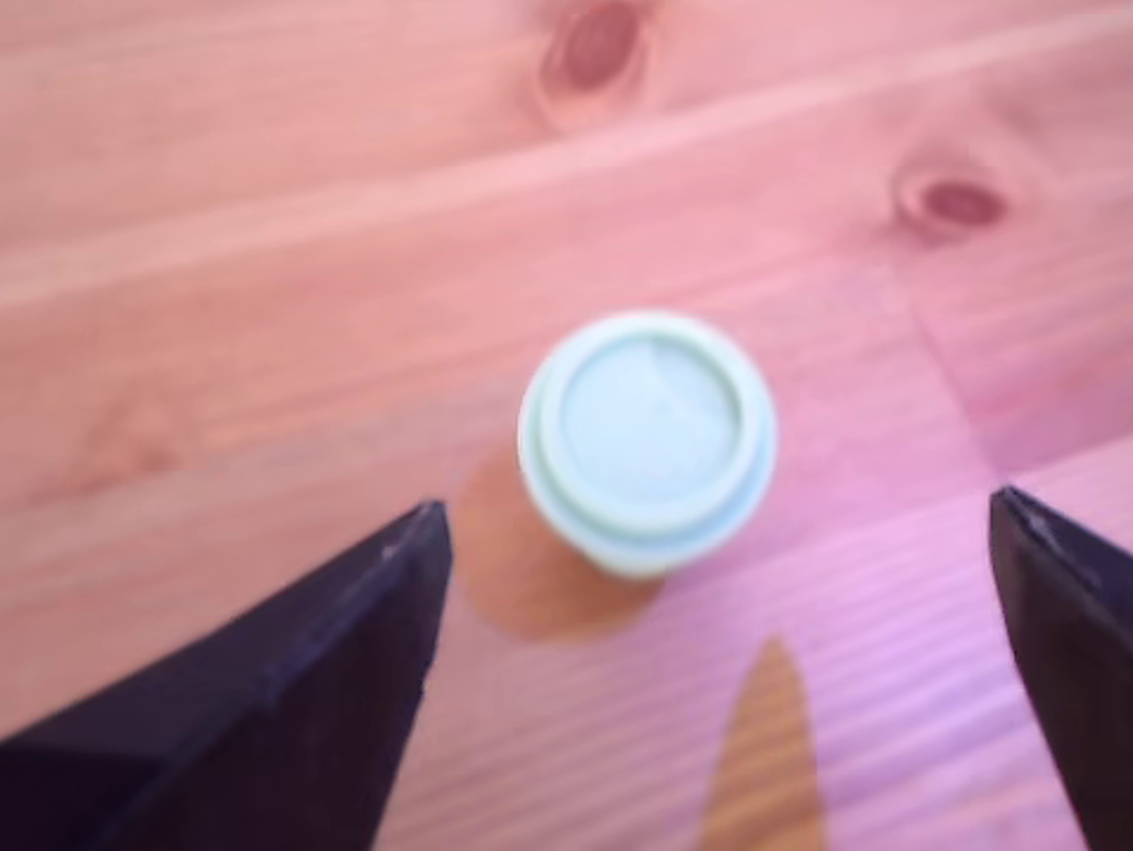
Would you mind estimating how wide the cup at (647, 421) is (millimetres)? Number only.
37
Find the distance between the cup at (647, 421) and the camera. Report lengths in millimetres. Number only.
153
